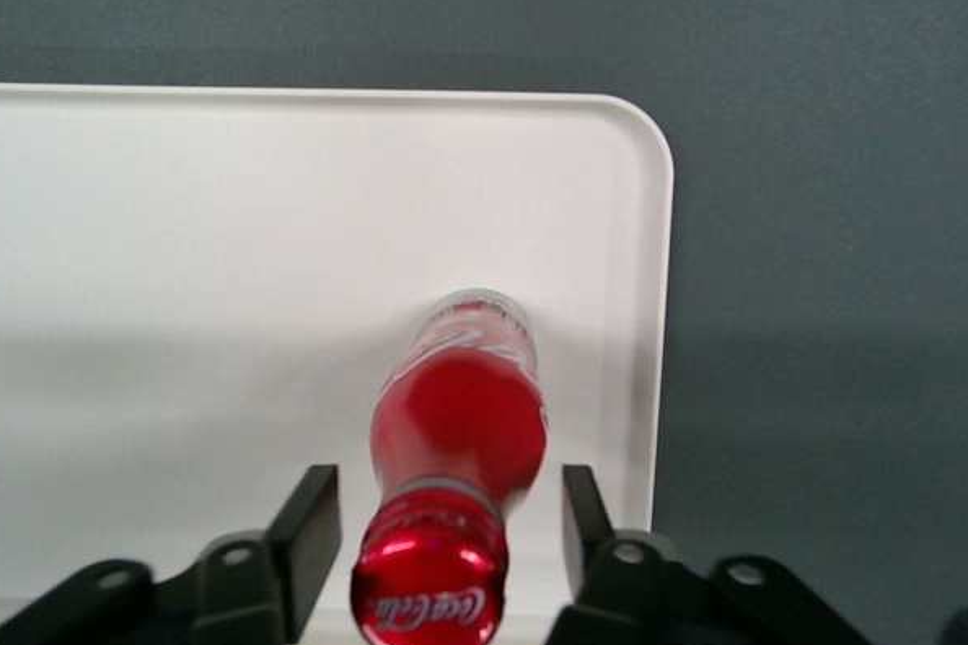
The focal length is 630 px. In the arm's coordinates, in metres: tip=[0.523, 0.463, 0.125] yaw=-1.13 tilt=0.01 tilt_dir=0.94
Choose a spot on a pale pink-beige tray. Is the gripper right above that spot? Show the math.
Pale pink-beige tray: at (149, 297)
Going straight down, the gripper lands at: (442, 494)
Gap right in the picture ≈ -0.147 m
Gap up in the picture ≈ 0.031 m
Picture right, in the arm's axes = (cos(yaw), sin(yaw)) = (cos(-1.13), sin(-1.13)) = (0.427, -0.904)
Picture up, in the arm's axes = (-sin(yaw), cos(yaw)) = (0.904, 0.427)
Move = gap right × picture right + gap up × picture up = -0.147 × (0.427, -0.904) + 0.031 × (0.904, 0.427) = (-0.035, 0.146) m
New position = tip + move = (0.523, 0.463) + (-0.035, 0.146) = (0.488, 0.609) m
Length of the move = √((-0.035)² + 0.146²) = 0.150 m
Lined up (within 0.02 m)? 0.150 ≥ 0.02, so no
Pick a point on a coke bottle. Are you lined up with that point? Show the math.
Coke bottle: at (460, 425)
Going straight down, the gripper lands at: (442, 494)
Gap right in the picture ≈ 0.004 m
Gap up in the picture ≈ 0.019 m
Picture right, in the arm's axes = (cos(yaw), sin(yaw)) = (cos(-1.13), sin(-1.13)) = (0.427, -0.904)
Picture up, in the arm's axes = (-sin(yaw), cos(yaw)) = (0.904, 0.427)
Move = gap right × picture right + gap up × picture up = 0.004 × (0.427, -0.904) + 0.019 × (0.904, 0.427) = (0.019, 0.004) m
New position = tip + move = (0.523, 0.463) + (0.019, 0.004) = (0.542, 0.467) m
Length of the move = √(0.019² + 0.004²) = 0.019 m
Lined up (within 0.02 m)? 0.019 < 0.02, so yes
